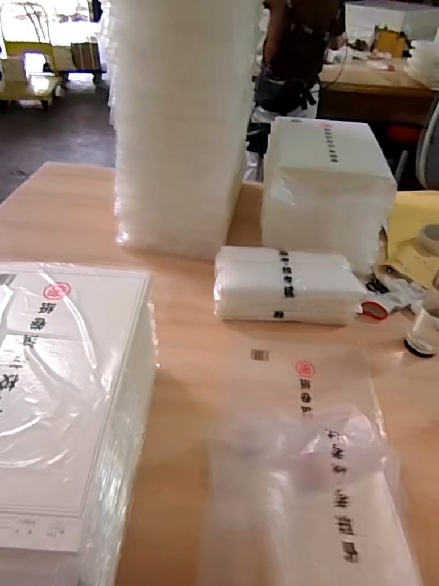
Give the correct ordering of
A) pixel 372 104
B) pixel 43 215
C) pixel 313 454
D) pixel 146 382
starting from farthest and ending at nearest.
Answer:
pixel 372 104 → pixel 43 215 → pixel 146 382 → pixel 313 454

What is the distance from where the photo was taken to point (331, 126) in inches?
45.74

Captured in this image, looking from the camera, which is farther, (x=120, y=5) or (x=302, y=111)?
(x=302, y=111)

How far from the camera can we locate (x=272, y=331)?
847mm

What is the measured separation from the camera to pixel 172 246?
102.4cm

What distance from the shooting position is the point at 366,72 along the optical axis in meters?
2.503

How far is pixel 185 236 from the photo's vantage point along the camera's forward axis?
101.2cm

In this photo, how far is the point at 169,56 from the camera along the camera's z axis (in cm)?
80.8

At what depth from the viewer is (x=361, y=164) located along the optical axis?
976mm

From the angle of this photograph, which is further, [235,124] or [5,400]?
[235,124]

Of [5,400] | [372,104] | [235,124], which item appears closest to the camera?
[5,400]

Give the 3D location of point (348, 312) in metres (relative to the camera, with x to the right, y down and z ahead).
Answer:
(0.269, 0.040, 0.857)

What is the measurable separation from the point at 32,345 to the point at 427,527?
0.598 meters

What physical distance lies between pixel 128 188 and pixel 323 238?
0.472 meters

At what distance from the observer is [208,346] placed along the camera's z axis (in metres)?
0.818

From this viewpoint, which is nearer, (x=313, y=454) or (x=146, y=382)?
(x=313, y=454)

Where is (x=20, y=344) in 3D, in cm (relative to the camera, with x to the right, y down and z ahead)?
(-24.1, 6.2, 49.9)

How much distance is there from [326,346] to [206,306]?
273 mm

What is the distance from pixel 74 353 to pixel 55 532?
0.195 metres

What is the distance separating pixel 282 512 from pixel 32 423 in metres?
0.290

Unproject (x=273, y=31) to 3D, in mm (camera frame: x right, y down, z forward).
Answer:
(258, -1256, 1982)

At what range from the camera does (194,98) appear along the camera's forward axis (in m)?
0.859

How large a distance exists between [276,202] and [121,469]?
0.652m
